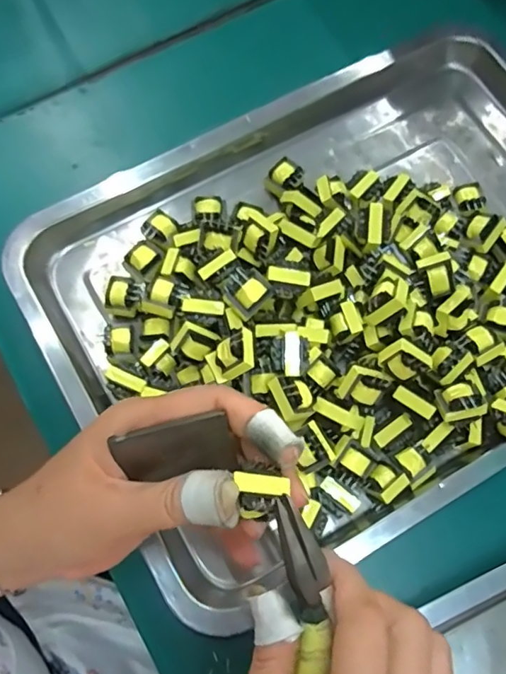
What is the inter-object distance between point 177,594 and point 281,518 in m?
0.115

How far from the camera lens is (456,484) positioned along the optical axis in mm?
284

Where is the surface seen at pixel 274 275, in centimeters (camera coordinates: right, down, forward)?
(1.4, -3.1, 30.6)

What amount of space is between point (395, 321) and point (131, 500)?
173mm

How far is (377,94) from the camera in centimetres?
41.9

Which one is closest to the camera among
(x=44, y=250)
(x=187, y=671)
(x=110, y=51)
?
(x=187, y=671)

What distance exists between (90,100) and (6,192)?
99 mm

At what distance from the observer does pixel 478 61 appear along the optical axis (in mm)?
414

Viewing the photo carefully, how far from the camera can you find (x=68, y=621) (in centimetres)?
35.7

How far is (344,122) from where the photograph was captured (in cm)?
41.8

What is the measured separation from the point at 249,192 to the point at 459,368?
8.06 inches

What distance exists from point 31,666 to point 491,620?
0.249 meters

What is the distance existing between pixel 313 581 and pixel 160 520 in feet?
0.213

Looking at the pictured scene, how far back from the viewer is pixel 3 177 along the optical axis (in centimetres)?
45.3

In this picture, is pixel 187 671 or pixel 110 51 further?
pixel 110 51

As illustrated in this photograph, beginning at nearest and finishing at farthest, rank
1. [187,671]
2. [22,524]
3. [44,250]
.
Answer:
1. [22,524]
2. [187,671]
3. [44,250]

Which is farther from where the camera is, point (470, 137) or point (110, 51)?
point (110, 51)

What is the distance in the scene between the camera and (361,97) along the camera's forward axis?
1.367 feet

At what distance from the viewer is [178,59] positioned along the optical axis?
47.1cm

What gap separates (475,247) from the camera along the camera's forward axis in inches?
13.76

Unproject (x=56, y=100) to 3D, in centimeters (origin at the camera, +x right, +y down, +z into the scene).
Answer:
(-14.9, -17.7, 45.1)

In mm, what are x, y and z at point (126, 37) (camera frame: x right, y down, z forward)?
(-97, -231, 466)
